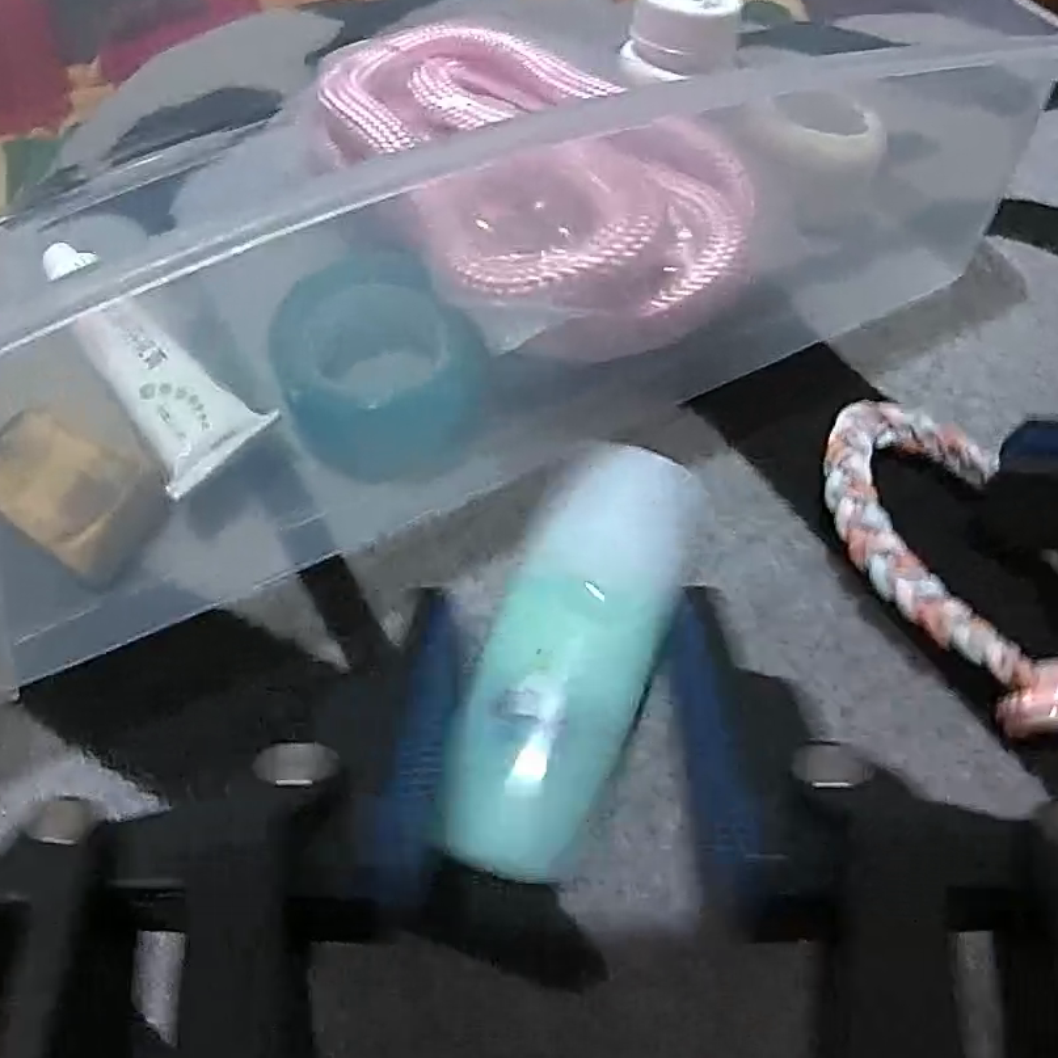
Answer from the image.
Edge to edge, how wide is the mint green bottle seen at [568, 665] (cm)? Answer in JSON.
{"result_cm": 2.4}

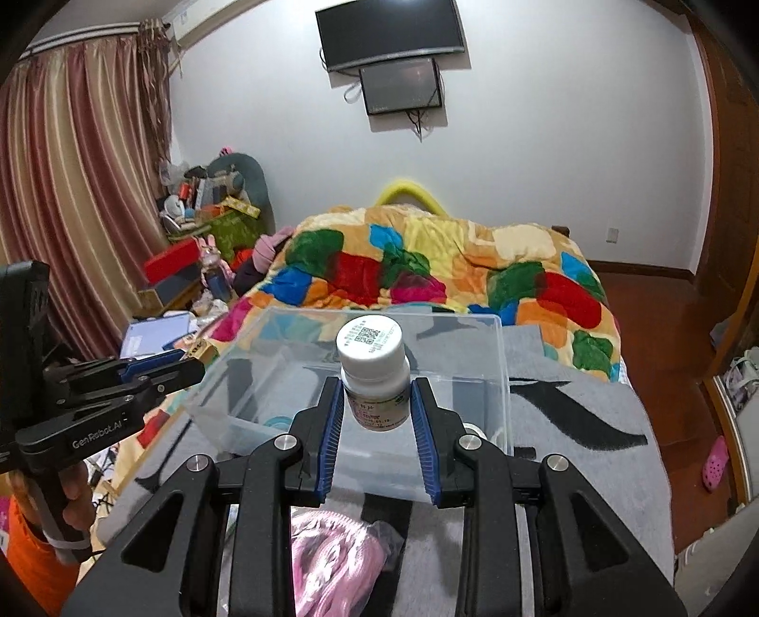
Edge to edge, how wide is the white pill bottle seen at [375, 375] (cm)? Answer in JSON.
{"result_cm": 2.6}

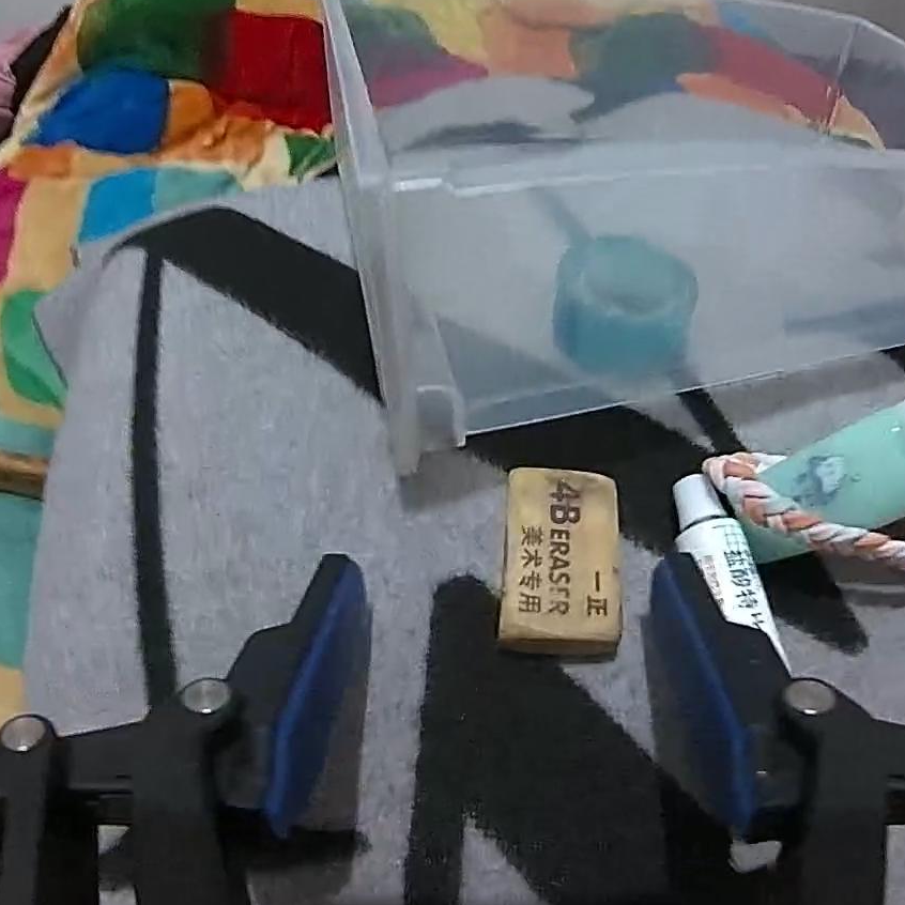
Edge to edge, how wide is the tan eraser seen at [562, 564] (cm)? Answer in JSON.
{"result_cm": 2.4}

